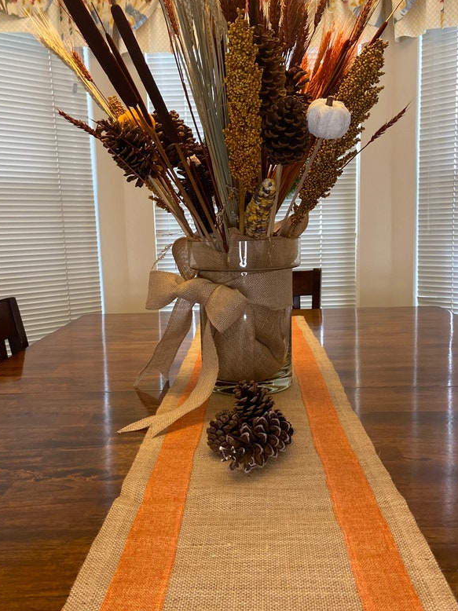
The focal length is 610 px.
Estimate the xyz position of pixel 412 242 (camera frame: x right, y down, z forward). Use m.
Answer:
(0.89, -0.31, 2.99)

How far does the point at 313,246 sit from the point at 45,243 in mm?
1299

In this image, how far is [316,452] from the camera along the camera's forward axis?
684 mm

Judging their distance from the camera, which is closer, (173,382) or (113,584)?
(113,584)

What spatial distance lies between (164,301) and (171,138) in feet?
0.74

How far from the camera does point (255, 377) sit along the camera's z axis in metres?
0.89

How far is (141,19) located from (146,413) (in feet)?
7.78

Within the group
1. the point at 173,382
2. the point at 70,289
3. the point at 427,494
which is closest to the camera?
the point at 427,494

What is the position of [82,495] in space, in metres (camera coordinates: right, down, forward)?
(-0.14, 0.19, 0.60)

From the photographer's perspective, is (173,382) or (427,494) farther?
(173,382)

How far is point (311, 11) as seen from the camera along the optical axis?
2.97 ft

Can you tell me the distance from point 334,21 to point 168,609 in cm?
82

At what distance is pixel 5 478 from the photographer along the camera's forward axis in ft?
2.12

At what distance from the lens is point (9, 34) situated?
2.62 meters

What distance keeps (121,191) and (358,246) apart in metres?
1.21

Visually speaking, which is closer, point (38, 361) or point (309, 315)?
point (38, 361)

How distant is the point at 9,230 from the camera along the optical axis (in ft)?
8.78

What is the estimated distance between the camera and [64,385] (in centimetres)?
103

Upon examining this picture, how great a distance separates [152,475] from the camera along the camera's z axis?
2.07 ft

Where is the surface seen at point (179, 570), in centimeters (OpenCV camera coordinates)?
(-4, 20, 46)

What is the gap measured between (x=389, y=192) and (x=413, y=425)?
7.81 feet

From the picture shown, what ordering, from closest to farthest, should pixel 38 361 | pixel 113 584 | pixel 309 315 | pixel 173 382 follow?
pixel 113 584, pixel 173 382, pixel 38 361, pixel 309 315

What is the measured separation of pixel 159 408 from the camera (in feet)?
2.87
